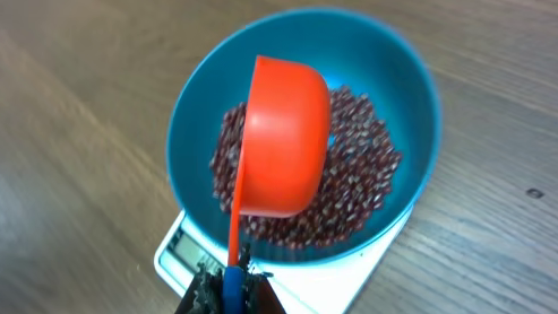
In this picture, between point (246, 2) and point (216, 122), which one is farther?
point (246, 2)

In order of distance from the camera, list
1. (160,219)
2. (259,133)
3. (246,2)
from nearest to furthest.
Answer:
(259,133), (160,219), (246,2)

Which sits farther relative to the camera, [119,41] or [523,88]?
[119,41]

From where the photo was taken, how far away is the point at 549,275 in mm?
256

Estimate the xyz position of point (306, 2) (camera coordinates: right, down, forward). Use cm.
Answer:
(2.7, -16.0, 38.4)

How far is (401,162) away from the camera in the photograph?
25.4cm

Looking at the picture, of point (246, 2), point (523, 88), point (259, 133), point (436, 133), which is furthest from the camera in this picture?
point (246, 2)

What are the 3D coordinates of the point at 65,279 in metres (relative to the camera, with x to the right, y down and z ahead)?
(-0.217, 0.125, 0.351)

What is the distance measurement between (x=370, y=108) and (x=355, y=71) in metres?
0.029

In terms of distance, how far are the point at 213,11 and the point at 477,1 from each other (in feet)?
0.856

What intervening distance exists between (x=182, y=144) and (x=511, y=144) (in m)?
0.242

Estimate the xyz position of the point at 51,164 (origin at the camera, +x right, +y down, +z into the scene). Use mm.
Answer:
(-268, 9, 407)

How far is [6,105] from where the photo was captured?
1.526 ft

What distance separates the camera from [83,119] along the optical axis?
0.416 meters

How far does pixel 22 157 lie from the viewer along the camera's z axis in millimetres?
424

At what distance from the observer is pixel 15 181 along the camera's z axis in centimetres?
41.4

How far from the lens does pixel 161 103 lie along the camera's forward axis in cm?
39.1

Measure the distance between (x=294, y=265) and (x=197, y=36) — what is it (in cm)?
30.6

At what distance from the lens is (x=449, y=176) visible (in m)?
0.291

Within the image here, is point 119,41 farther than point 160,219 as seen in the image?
Yes

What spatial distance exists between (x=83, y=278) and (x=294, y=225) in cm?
23.8

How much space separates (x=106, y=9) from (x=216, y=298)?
0.506 m

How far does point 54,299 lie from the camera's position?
1.135ft
